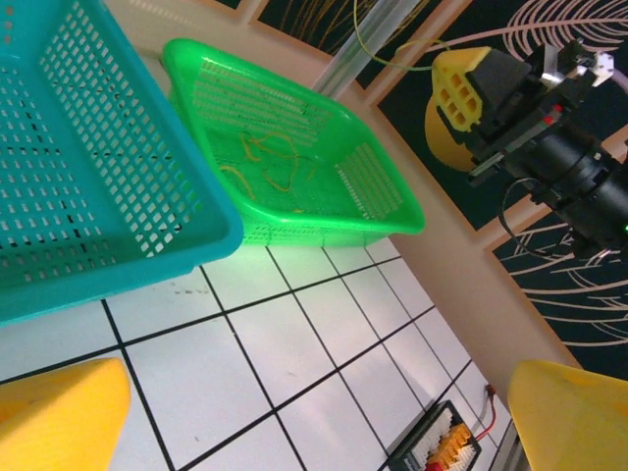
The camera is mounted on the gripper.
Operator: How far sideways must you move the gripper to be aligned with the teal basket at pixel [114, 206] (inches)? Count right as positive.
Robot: -7.1
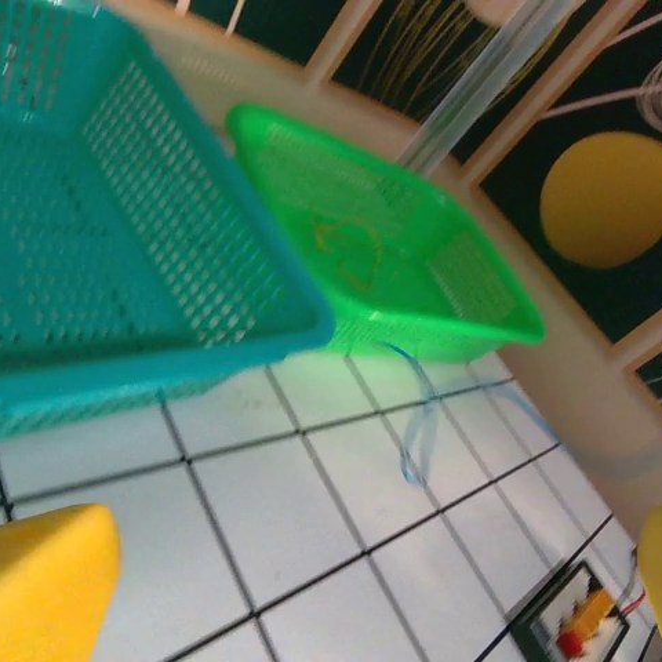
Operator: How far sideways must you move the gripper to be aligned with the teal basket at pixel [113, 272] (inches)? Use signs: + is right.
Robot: -7.5
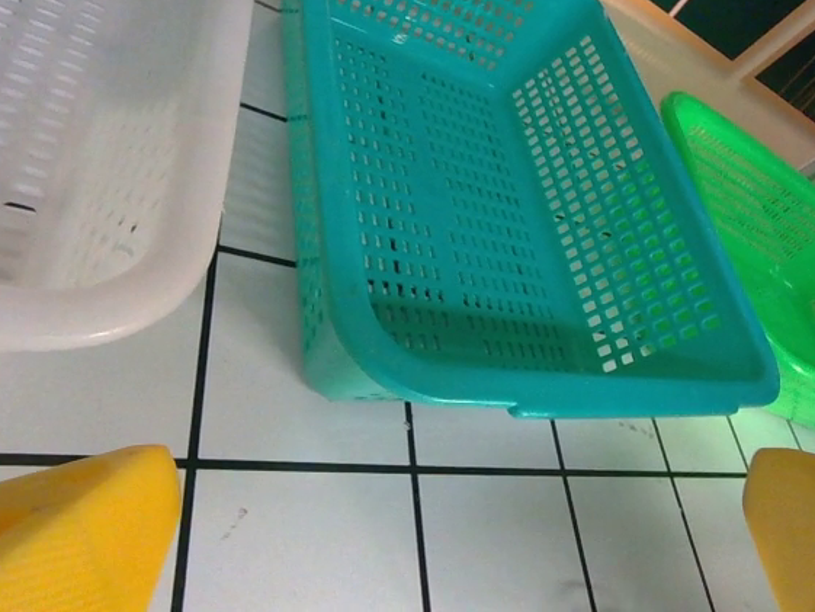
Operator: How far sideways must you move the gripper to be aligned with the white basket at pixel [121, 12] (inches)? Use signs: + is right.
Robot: -6.9
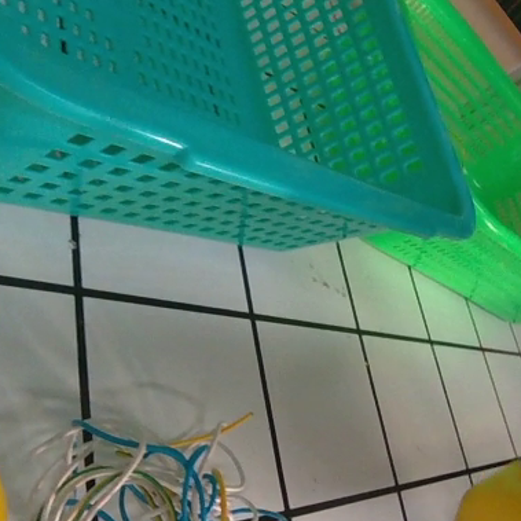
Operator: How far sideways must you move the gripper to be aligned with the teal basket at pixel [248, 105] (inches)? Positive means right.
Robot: -0.5
